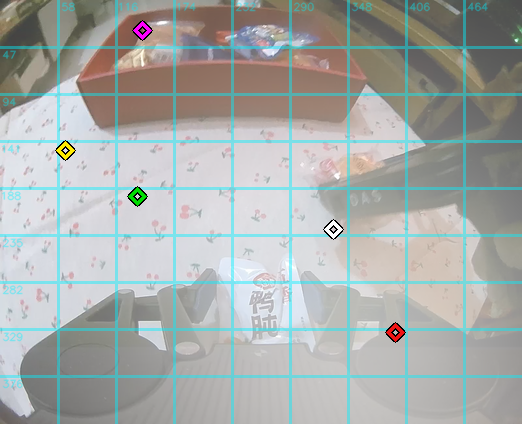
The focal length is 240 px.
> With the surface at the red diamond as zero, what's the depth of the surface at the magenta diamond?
About 18.4 centimeters
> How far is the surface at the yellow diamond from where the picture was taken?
About 19.5 centimeters
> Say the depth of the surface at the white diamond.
About 20.4 centimeters
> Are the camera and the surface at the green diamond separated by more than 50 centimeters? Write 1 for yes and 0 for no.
0
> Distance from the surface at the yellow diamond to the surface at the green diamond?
About 12.4 centimeters
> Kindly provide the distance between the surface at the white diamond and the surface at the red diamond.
About 14.7 centimeters
